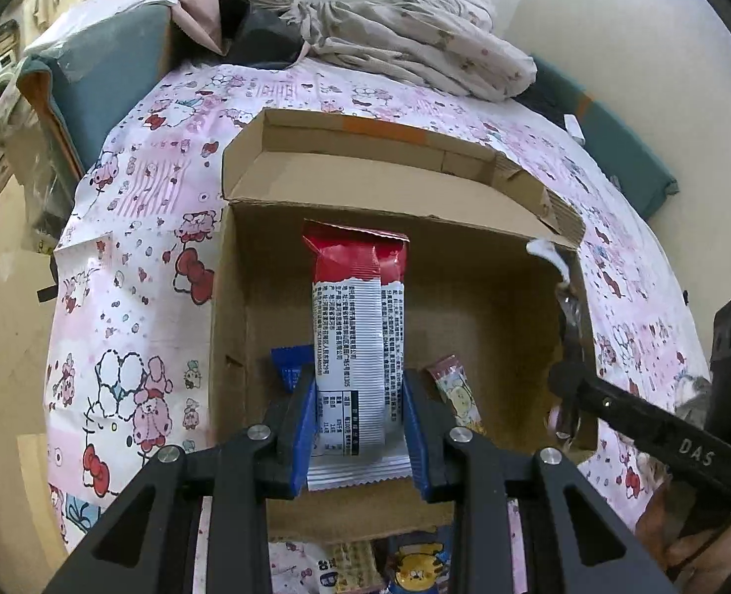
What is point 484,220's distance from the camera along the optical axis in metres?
0.203

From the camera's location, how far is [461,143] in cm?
32.5

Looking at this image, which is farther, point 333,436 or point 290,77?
point 290,77

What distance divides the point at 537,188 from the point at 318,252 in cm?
27.9

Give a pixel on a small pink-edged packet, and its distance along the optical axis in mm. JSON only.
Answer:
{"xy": [458, 398], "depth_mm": 250}

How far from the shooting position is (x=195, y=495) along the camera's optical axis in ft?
0.203

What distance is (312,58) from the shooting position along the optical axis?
2.203ft

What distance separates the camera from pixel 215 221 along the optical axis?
0.969 ft

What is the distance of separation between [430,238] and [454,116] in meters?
0.577

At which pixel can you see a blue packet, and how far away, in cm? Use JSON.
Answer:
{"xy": [289, 366], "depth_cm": 21.4}

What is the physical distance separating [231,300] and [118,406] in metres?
0.158

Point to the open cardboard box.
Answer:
(228, 297)

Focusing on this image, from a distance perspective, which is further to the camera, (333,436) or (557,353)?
(557,353)

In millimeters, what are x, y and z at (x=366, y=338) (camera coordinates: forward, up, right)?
(111, -15, 0)

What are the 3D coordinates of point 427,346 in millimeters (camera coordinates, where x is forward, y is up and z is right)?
(268, -44, 55)

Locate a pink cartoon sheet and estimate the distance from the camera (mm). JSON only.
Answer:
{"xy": [123, 278], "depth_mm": 237}

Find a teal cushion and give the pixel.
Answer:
(103,80)

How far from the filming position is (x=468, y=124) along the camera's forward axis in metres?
0.591

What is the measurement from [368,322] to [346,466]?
5.8 cm

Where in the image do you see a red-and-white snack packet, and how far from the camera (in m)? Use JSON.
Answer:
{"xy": [356, 329], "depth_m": 0.111}

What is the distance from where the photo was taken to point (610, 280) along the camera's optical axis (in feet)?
1.438

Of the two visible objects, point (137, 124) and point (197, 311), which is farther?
point (137, 124)

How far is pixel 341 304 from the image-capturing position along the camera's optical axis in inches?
4.43
